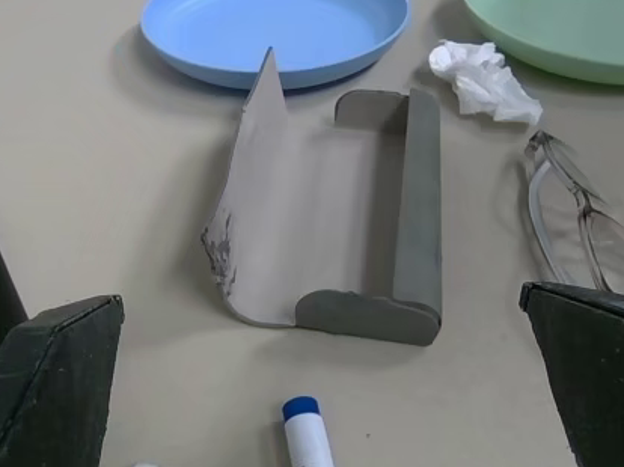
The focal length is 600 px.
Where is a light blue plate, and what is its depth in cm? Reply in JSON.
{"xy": [329, 15], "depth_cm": 44.7}
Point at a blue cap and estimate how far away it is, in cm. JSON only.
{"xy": [302, 405], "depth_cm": 21.5}
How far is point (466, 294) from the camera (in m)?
0.265
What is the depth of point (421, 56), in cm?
40.6
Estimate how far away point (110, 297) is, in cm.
10.2
